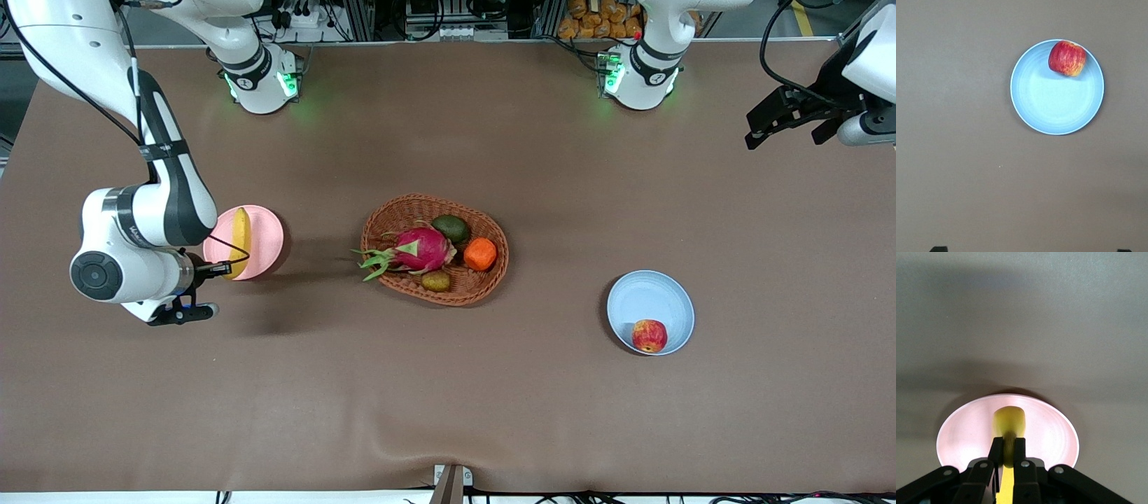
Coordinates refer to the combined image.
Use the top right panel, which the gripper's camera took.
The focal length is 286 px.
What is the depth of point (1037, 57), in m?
0.61
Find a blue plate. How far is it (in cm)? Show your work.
Location: (1050, 101)
Edges: (1013, 71), (1099, 104)
Apparent size = √((1099 − 1013)² + (104 − 71)²) = 92 px
True size ≈ 19.7 cm
Distance from the camera = focal length × true size ÷ apparent size = 286 × 19.7 ÷ 92 = 61.2 cm
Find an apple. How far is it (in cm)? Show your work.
Location: (1066, 59)
Edges: (1051, 52), (1083, 65)
Apparent size = √((1083 − 1051)² + (65 − 52)²) = 35 px
True size ≈ 6.7 cm
Distance from the camera = focal length × true size ÷ apparent size = 286 × 6.7 ÷ 35 = 54.7 cm
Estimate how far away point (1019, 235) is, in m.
0.69
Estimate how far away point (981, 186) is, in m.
0.67
